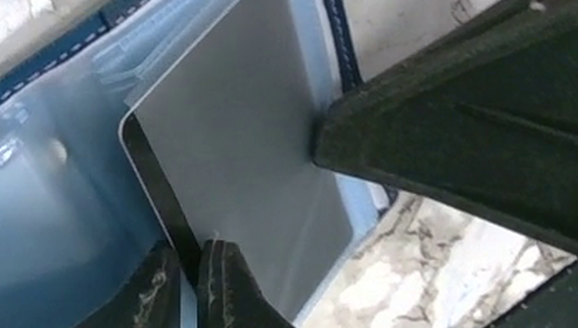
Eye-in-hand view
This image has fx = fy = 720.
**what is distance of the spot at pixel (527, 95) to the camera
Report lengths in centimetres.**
15.0 centimetres

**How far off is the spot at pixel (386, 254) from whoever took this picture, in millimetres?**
223 millimetres

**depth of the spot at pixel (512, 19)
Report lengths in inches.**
5.9 inches

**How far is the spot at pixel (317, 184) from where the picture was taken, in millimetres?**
183 millimetres

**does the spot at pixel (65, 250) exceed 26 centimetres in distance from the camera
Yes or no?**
no

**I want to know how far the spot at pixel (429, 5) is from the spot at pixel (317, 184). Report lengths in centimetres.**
6.5 centimetres

